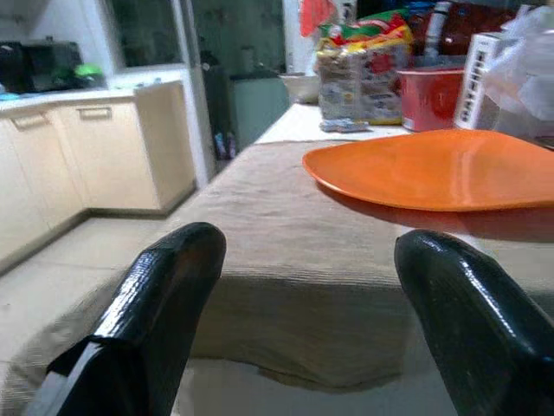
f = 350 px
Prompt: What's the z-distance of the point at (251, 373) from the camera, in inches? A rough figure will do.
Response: 10 in

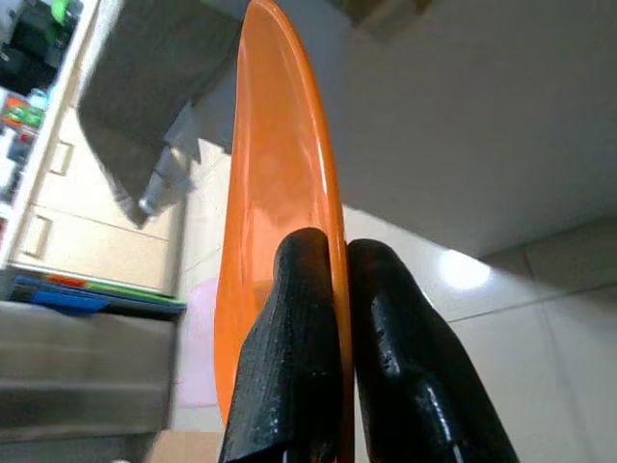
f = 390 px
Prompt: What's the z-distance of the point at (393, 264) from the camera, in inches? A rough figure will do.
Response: 3 in

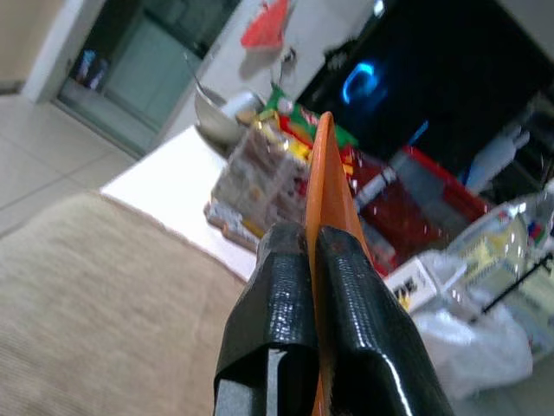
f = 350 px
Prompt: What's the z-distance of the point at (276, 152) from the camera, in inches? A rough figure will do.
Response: 17 in

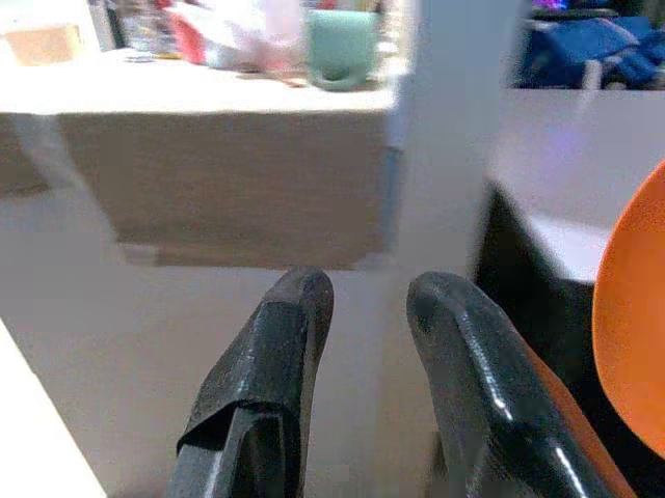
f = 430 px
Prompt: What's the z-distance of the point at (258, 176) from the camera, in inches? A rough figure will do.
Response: 16 in

